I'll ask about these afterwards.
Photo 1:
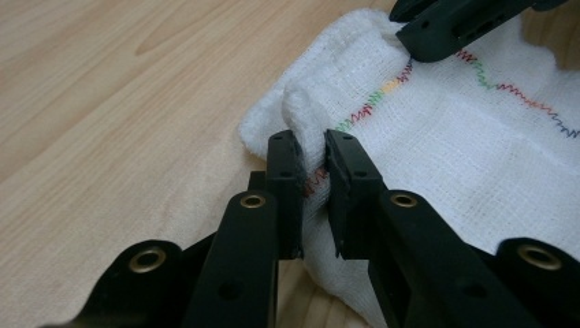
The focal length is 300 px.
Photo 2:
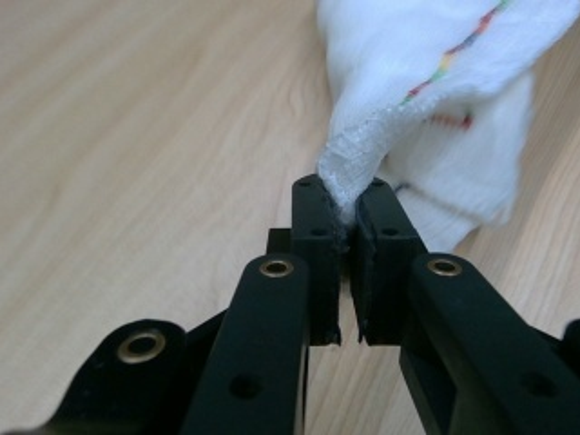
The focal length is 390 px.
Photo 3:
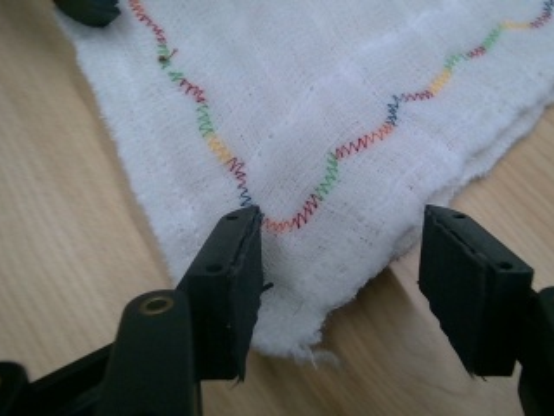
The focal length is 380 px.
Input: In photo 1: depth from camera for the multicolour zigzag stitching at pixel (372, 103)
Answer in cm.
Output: The multicolour zigzag stitching at pixel (372, 103) has a depth from the camera of 11.7 cm.
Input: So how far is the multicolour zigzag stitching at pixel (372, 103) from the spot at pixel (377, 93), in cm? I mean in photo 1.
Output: Going straight from the multicolour zigzag stitching at pixel (372, 103) to the spot at pixel (377, 93) covers 0.6 cm.
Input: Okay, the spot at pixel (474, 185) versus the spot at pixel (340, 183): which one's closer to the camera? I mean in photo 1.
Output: Comparing the spot at pixel (474, 185) and the spot at pixel (340, 183), the smaller distance from the camera belongs to the spot at pixel (340, 183).
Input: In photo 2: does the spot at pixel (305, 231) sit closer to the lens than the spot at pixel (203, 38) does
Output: yes
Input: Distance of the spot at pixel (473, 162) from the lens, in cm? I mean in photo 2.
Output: Looking through the camera, the spot at pixel (473, 162) is about 13.5 cm away.
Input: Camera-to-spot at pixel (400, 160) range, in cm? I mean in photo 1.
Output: In camera coordinates, the spot at pixel (400, 160) has a depth of 10.6 cm.
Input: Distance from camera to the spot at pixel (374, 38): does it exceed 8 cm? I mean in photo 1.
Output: yes
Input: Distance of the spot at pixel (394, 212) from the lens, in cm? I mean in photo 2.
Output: The spot at pixel (394, 212) appears at a camera distance of 9.4 cm.
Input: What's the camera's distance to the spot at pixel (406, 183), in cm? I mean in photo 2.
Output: The range from the camera to the spot at pixel (406, 183) is 15.1 cm.
